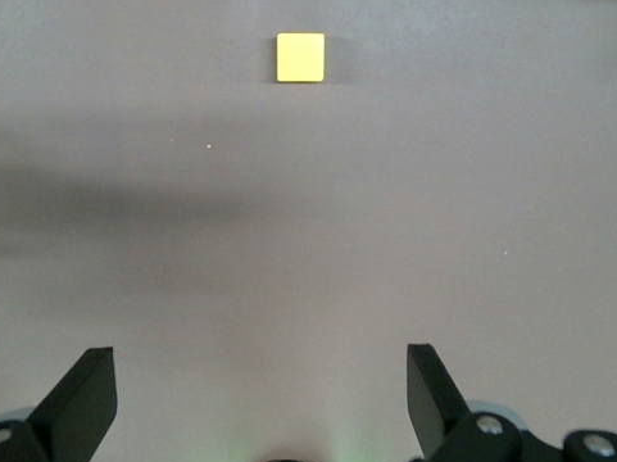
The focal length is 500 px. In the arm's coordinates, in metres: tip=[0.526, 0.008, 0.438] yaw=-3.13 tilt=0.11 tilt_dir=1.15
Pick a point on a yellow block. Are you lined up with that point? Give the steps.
Yellow block: pixel (300, 50)
Where the gripper would land: (299, 143)
Offset right in the picture ≈ 0.003 m
Offset up in the picture ≈ 0.107 m
Picture right, in the arm's axes = (cos(yaw), sin(yaw)) = (cos(-3.13), sin(-3.13)) = (-1.000, -0.012)
Picture up, in the arm's axes = (-sin(yaw), cos(yaw)) = (0.012, -1.000)
Move = offset right × picture right + offset up × picture up = 0.003 × (-1.000, -0.012) + 0.107 × (0.012, -1.000) = (-0.002, -0.107) m
Target = tip + move = (0.526, 0.008) + (-0.002, -0.107) = (0.524, -0.099) m
Length of the move = √((-0.002)² + (-0.107)²) = 0.107 m
Lined up (within 0.02 m)? 0.107 ≥ 0.02, so no
